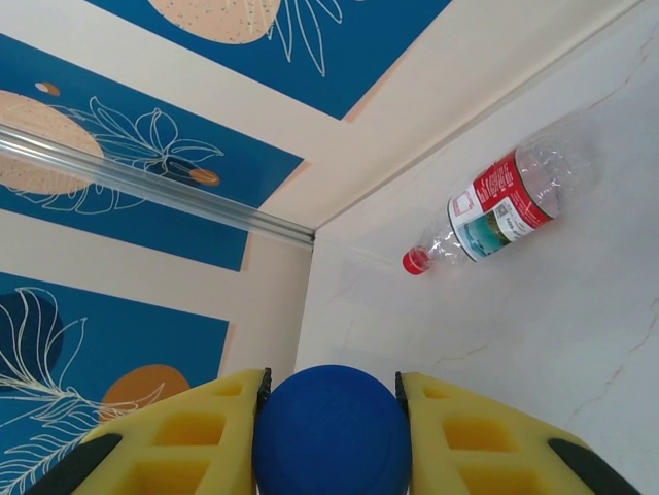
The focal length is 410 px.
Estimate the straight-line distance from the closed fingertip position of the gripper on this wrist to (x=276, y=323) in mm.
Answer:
808

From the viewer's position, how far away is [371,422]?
75 mm

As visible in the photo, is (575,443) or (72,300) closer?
(575,443)

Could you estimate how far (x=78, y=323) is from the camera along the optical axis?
708 millimetres

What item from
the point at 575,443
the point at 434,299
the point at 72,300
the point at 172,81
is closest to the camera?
the point at 575,443

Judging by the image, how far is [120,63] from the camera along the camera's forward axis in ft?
1.77

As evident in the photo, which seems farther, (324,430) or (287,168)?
(287,168)

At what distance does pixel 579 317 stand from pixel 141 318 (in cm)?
70.7

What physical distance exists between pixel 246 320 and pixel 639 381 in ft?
2.29

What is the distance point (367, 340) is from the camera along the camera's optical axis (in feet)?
1.95

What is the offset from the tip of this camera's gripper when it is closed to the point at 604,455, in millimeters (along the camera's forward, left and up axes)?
(188, -194, -113)

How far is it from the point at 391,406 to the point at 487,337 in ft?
1.18

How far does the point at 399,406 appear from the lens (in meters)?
0.08

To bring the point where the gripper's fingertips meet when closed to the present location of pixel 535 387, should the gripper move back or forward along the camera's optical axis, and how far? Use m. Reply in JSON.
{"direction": "forward", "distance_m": 0.247}

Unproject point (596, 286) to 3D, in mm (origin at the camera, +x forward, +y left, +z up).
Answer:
(320, -215, -31)

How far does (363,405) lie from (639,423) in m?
0.29

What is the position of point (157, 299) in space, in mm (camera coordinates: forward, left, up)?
(781, 330, -101)

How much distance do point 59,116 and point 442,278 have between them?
665 millimetres

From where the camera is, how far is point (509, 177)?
1.200 feet

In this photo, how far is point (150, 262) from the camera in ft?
2.61

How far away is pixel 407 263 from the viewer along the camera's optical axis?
19.48 inches

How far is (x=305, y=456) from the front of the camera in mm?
71

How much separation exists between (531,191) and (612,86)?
0.13 m

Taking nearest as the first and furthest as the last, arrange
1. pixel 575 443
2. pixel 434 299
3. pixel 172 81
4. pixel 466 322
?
pixel 575 443 < pixel 466 322 < pixel 434 299 < pixel 172 81

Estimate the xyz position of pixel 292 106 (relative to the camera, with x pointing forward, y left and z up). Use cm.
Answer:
(57.5, 4.9, 20.0)

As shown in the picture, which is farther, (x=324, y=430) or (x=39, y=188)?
(x=39, y=188)

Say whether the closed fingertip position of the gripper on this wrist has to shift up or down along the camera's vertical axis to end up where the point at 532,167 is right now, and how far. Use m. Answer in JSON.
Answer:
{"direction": "up", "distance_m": 0.102}
